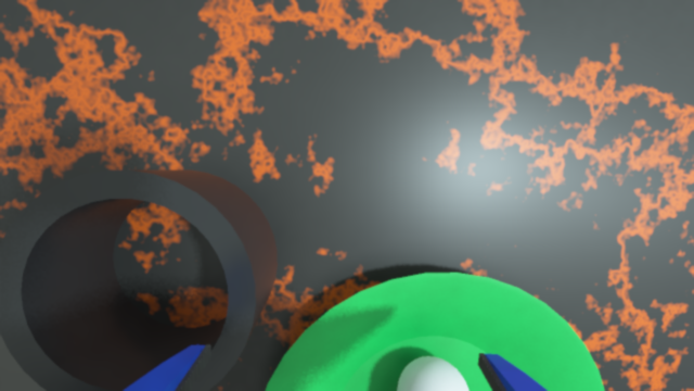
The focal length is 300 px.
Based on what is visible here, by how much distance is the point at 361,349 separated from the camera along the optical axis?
0.164 metres

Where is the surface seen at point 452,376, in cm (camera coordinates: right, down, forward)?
(5.1, 8.7, 14.6)

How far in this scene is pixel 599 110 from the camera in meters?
0.168

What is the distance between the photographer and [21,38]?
0.489 ft

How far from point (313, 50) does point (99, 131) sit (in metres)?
0.118

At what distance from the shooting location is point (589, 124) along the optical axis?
0.552 feet

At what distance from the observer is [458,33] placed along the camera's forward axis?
0.526ft

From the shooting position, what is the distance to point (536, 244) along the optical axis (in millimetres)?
173

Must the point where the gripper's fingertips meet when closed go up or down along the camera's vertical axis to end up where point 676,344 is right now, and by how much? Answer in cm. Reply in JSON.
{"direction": "down", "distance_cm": 3.2}

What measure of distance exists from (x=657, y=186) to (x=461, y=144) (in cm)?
11.9

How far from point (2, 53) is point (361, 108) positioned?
18.0 centimetres

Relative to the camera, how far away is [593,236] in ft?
0.572

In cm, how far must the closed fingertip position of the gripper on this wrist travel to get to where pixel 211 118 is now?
12.9

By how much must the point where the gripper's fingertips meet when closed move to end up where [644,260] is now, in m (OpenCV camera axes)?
(0.176, -0.020, 0.066)

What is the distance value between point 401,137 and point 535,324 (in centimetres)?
12.2

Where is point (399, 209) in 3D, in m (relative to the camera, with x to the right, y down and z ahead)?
(0.029, 0.007, 0.167)

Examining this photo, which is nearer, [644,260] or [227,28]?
[227,28]

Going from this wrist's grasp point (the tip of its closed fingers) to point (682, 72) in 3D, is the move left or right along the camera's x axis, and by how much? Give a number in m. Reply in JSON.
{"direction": "right", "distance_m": 0.189}

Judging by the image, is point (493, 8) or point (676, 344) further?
point (676, 344)

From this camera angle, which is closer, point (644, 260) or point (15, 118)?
point (15, 118)

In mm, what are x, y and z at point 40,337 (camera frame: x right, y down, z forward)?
(-118, 55, 117)

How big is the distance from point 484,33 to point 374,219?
116 mm

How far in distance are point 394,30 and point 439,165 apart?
7.5 centimetres

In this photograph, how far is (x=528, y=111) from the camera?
166mm

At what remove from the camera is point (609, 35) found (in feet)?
0.541
